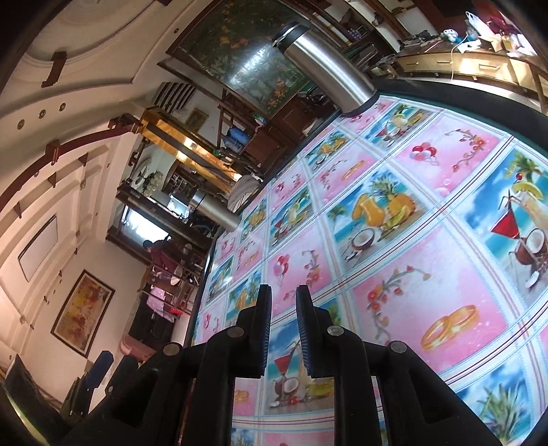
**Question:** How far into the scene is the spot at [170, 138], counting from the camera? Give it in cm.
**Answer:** 289.5cm

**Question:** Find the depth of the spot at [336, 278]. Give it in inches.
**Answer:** 9.8in

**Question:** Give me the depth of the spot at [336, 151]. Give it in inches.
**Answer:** 17.4in

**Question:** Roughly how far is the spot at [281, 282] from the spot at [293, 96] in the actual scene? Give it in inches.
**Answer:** 124.2in

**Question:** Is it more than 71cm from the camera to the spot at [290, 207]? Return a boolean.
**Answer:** false

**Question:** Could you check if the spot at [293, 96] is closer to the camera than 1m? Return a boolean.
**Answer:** false

